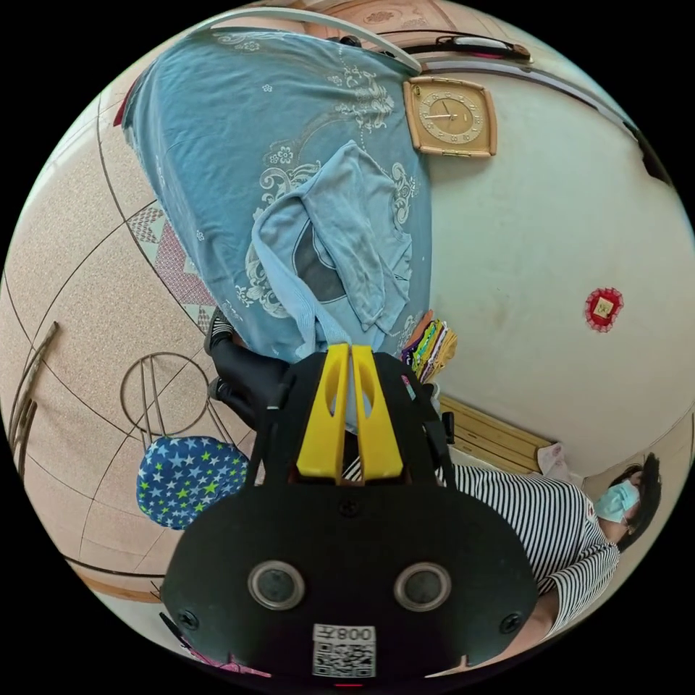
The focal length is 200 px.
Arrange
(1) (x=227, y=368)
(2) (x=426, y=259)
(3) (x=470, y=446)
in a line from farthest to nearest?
(3) (x=470, y=446) > (2) (x=426, y=259) > (1) (x=227, y=368)

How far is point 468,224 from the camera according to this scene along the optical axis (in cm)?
114.1

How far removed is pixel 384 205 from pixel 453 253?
89.4 cm

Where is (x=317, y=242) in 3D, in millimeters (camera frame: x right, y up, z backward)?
(-111, 367, -619)

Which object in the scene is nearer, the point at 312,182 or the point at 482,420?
the point at 312,182

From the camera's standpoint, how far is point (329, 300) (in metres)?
0.782

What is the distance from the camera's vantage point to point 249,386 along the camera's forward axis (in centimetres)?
82.3

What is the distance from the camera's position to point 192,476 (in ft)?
1.665

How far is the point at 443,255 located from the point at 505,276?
53.2 cm

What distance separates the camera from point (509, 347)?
63.46 inches

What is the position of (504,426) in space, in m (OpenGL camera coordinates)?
(2.191, -1.066, -2.263)

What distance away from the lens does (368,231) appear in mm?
757

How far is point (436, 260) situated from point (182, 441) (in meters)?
1.964

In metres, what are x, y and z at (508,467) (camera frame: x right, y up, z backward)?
(2.058, -1.510, -1.875)

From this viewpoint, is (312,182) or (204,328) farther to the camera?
(204,328)

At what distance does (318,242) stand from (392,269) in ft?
1.771

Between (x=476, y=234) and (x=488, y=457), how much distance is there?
8.517 ft

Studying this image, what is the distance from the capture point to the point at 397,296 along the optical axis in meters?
1.238

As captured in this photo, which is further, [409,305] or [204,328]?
[409,305]

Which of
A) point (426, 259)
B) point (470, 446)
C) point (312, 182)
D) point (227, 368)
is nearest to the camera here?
point (312, 182)

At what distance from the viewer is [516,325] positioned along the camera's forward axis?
142.0 cm

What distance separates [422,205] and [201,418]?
85.74 inches

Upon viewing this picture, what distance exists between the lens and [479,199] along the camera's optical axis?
95.6 cm
